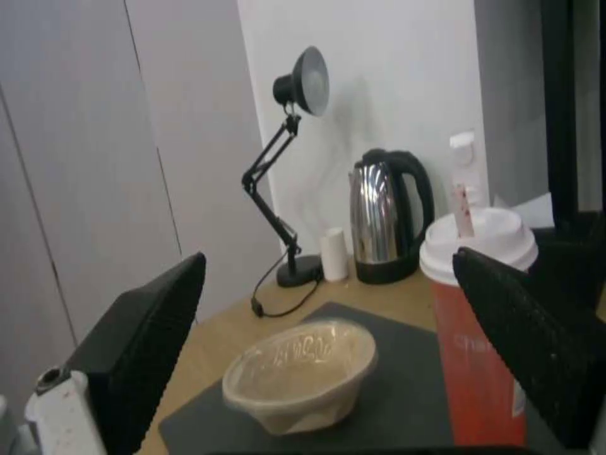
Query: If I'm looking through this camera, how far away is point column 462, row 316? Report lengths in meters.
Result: 0.245
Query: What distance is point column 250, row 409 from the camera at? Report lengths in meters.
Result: 0.362
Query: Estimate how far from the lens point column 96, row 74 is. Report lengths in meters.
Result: 1.070
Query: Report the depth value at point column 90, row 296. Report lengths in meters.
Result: 1.099
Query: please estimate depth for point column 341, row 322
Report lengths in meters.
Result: 0.467
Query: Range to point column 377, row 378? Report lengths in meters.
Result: 0.463
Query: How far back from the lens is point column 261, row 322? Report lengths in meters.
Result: 0.722
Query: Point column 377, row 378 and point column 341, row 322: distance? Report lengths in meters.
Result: 0.083
